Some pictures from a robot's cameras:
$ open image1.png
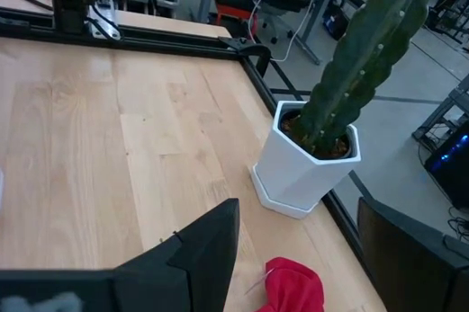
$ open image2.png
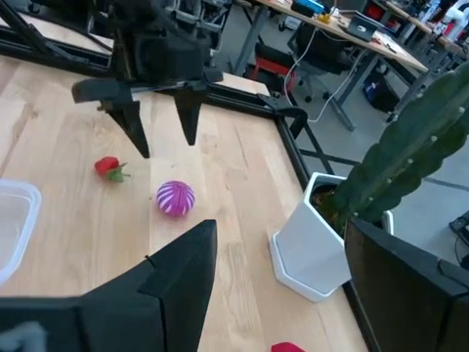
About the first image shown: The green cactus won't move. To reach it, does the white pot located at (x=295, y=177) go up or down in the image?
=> Up
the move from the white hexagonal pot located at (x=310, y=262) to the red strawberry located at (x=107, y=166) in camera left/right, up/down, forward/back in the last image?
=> Left 283 mm, up 126 mm, forward 44 mm
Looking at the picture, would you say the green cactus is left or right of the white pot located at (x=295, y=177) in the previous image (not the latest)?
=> Right
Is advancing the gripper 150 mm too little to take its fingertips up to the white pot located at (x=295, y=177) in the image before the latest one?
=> Yes
